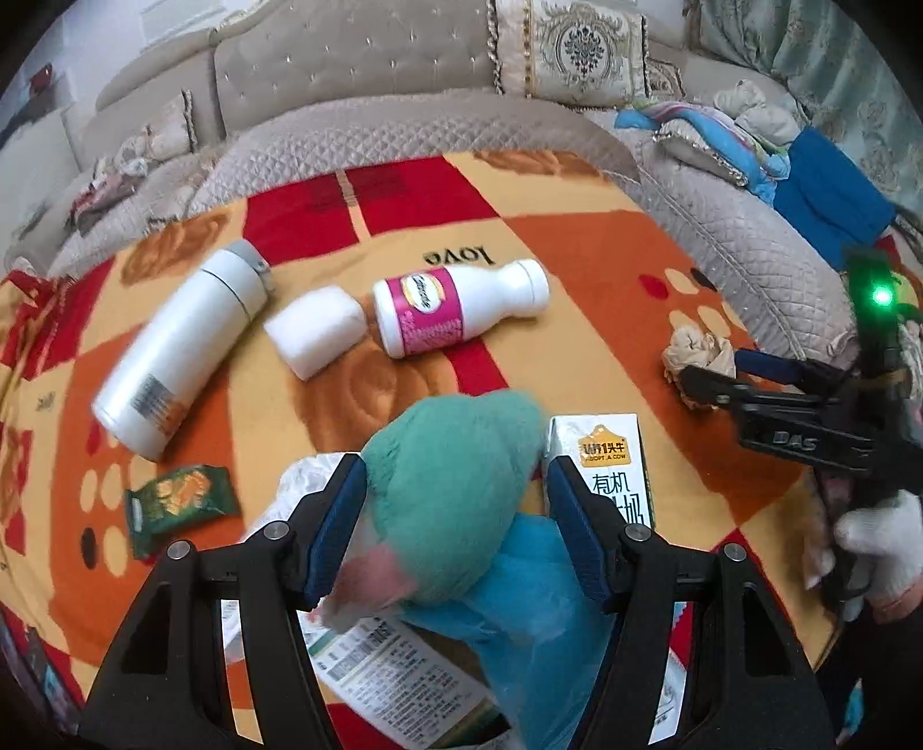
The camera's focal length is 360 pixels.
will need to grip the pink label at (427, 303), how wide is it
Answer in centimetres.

3.7

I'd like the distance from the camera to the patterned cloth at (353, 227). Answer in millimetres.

313

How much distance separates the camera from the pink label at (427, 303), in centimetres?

19.7

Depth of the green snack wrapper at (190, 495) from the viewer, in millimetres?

155

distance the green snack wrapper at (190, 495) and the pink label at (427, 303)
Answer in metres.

0.182

